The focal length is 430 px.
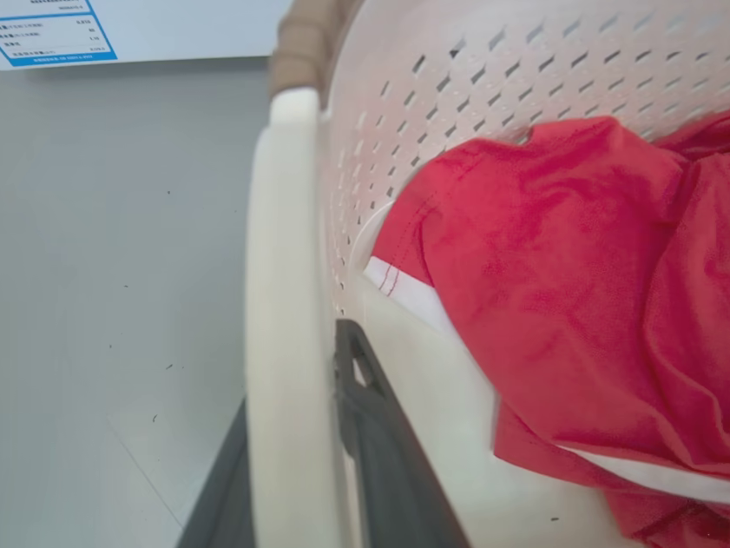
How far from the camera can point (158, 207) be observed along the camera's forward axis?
0.208 meters

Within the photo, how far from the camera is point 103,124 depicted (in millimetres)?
207

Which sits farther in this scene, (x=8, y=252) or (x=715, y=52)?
(x=8, y=252)

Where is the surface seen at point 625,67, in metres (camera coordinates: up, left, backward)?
(0.074, -0.093, -0.156)

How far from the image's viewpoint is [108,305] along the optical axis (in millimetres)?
200

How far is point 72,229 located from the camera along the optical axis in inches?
7.87

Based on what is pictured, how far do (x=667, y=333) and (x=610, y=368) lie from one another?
0.025 metres

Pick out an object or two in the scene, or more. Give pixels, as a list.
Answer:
- blue-bordered label [32, 12]

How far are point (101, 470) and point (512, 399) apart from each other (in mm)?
192

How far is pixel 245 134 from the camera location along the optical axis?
8.62 inches

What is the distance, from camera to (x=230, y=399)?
205 millimetres

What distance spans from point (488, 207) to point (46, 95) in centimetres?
23.0

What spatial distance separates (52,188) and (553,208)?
9.43 inches

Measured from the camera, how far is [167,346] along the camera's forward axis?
20.3 centimetres

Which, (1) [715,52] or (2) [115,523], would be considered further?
(2) [115,523]

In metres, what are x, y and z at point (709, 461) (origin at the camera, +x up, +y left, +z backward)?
(-0.068, -0.125, -0.160)

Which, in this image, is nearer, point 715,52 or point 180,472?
point 715,52

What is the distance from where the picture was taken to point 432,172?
17.4cm
